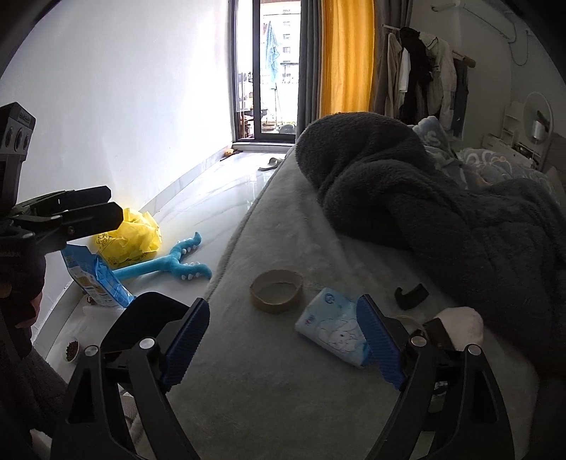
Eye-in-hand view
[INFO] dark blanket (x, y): (442, 212)
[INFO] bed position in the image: (269, 389)
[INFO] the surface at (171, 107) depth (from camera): 1131 millimetres.
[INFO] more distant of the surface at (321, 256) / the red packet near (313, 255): Not visible.
